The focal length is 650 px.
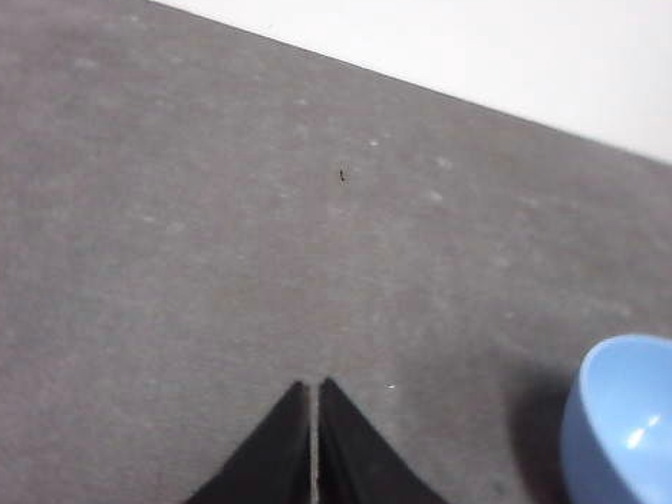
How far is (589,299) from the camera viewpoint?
446mm

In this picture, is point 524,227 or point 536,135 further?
point 536,135

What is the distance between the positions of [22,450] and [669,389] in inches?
11.22

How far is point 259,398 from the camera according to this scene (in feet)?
0.911

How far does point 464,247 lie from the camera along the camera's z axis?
0.449 m

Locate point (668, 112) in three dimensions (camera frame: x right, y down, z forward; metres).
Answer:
(0.366, -0.154, 0.734)

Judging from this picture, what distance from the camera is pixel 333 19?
675 mm

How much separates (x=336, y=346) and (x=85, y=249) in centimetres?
13.3

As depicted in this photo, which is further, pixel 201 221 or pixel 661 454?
pixel 201 221

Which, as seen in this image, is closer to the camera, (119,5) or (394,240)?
(394,240)

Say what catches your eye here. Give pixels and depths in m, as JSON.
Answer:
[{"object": "bowl", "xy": [671, 460], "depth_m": 0.316}]

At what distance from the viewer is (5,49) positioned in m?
0.466

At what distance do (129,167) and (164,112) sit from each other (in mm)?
90

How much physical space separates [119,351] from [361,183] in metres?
0.251

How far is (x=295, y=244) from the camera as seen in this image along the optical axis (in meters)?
0.383

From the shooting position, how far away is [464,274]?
41.9 cm

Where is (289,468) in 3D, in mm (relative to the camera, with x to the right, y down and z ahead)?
(-6, 30, 90)

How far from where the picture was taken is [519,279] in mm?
437
